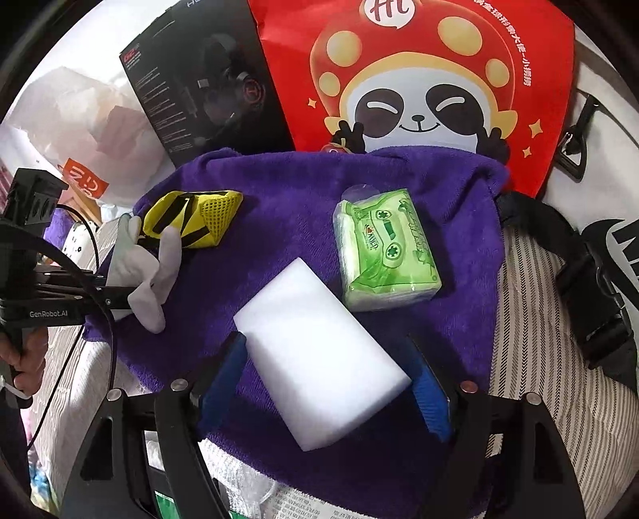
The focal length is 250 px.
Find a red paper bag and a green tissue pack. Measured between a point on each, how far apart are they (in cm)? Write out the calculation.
Red paper bag: pixel (395, 71), depth ≈ 11.6 cm
Green tissue pack: pixel (387, 264), depth ≈ 12.5 cm
Gap in the image plane ≈ 12.9 cm
Depth gap = 12.5 − 11.6 = 0.9 cm
Total distance = √(gap in the image plane² + depth gap²) = √(12.9² + 0.9²) = 12.9 cm
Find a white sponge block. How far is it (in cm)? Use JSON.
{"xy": [327, 375], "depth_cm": 9.1}
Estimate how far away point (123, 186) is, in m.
0.26
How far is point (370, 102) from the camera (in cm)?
14.3
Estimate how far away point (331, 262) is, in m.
0.16
